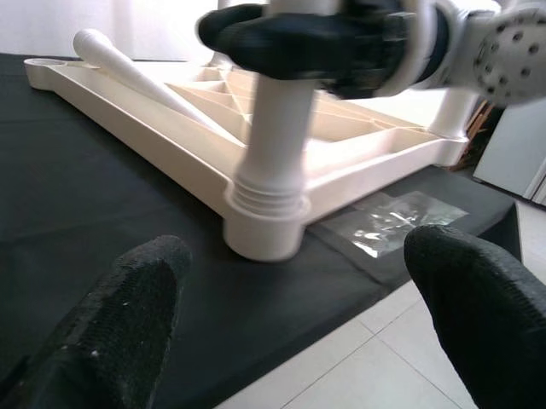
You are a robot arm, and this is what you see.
Operator: What is the distance between the camera and the point at (496, 348)?
Options: 65 mm | 125 mm | 240 mm | 463 mm
Robot: 65 mm
Operator: How far is the point at (496, 348) away from the point at (127, 189)?
Options: 258 mm | 509 mm
Robot: 258 mm
Operator: What depth would a depth sensor at the camera report for the point at (261, 170)?
Options: 358 mm | 194 mm | 661 mm | 105 mm
Robot: 194 mm
Operator: Is the separation between the point at (127, 189) and the camera under 150 mm?
Options: Yes | No
Robot: No
